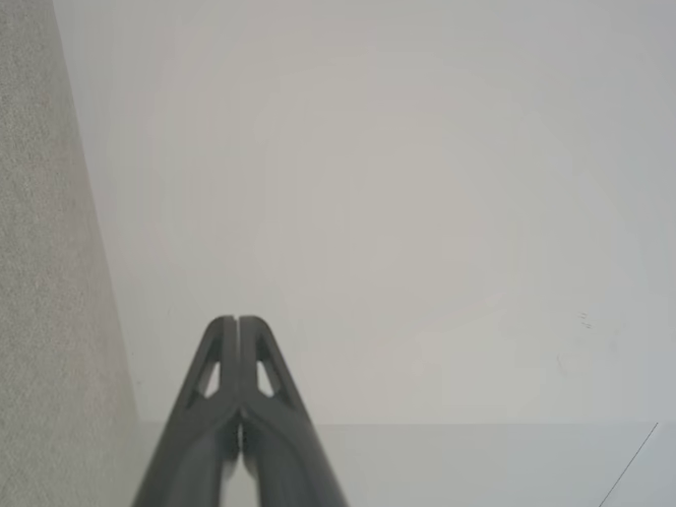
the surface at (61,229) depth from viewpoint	30 centimeters.
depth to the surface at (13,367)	23 centimeters.
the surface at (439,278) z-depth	62 centimeters.
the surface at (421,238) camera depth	60 centimeters.
